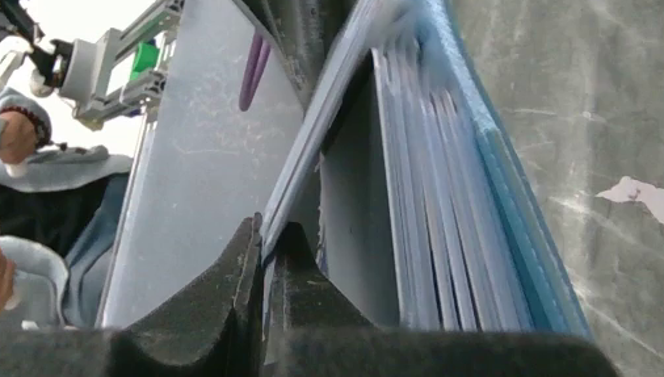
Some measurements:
Please estimate how far the spot at (x=163, y=32) lies from the spot at (x=228, y=45). (Unit: cm) Tell me briefly. -> Around 28.5 centimeters, point to point.
Which object lies further away from the lens, the spot at (x=163, y=32) or the spot at (x=33, y=279)? Tell me briefly. -> I think the spot at (x=33, y=279).
Which has the larger depth value, the spot at (x=228, y=45) or the spot at (x=622, y=128)? Tell me briefly. -> The spot at (x=228, y=45) lies farther out.
What distance is the spot at (x=347, y=82) from the camera at (cm)? Tell me briefly. -> The camera is 11.3 centimeters from the spot at (x=347, y=82).
Compute the depth of the spot at (x=193, y=166) in camera coordinates. (Unit: cm) Tell me briefly. -> Around 59.1 centimeters.
What's the depth of the spot at (x=106, y=248) in this frame (cm)? Tell me briefly. -> Its depth is about 104.3 centimeters.
How far is the spot at (x=106, y=248) from the spot at (x=193, y=166) (cm)? Tell me briefly. -> The distance is about 54.6 centimeters.
